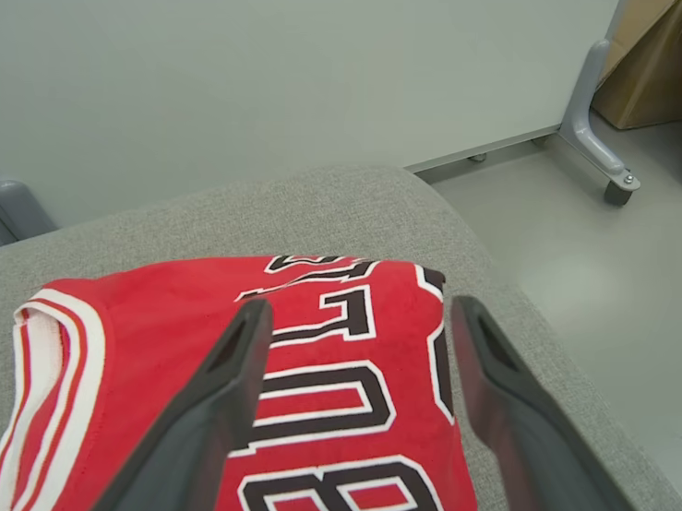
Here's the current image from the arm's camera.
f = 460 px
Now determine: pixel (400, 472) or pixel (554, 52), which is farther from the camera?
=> pixel (554, 52)
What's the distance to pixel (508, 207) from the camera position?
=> 86.3 cm
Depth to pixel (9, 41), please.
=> 45.7 cm
